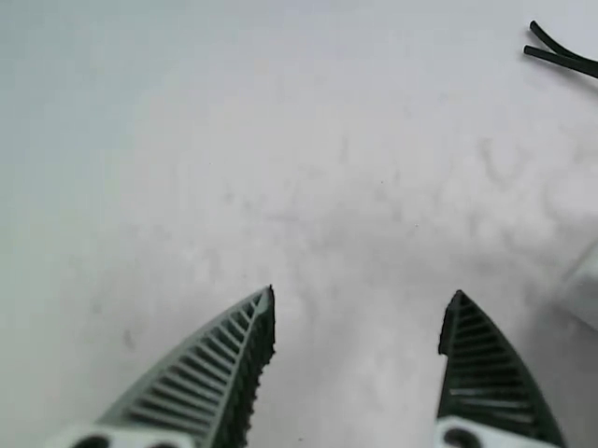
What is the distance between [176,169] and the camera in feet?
0.818

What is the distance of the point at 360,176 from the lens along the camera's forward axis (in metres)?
0.220

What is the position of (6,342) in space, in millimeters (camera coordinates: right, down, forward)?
(-148, 59, 213)

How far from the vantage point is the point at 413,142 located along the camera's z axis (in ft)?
0.738

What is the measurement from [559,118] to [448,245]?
9.1 centimetres

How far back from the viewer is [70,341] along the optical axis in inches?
8.08

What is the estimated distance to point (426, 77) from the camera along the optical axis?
247 mm

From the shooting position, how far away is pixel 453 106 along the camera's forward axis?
23.1 centimetres

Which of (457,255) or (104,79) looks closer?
(457,255)

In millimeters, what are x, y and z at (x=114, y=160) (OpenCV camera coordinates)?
(-115, -40, 264)

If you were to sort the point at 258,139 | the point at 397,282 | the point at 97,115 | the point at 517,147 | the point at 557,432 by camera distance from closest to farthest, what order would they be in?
the point at 557,432 < the point at 397,282 < the point at 517,147 < the point at 258,139 < the point at 97,115

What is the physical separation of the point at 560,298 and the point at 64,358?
22.0 cm

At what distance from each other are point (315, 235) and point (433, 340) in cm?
7.2

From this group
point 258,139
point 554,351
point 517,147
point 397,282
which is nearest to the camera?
point 554,351

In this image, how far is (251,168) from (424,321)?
12.4cm

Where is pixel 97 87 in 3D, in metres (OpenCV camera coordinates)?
(-0.146, -0.100, 0.307)

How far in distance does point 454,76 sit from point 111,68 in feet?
0.796

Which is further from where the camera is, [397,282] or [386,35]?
[386,35]

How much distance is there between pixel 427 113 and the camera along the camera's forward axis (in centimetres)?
23.3

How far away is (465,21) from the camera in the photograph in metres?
0.265

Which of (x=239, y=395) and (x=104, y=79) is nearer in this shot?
(x=239, y=395)

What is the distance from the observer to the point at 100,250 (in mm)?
230

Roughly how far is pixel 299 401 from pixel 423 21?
0.789 feet
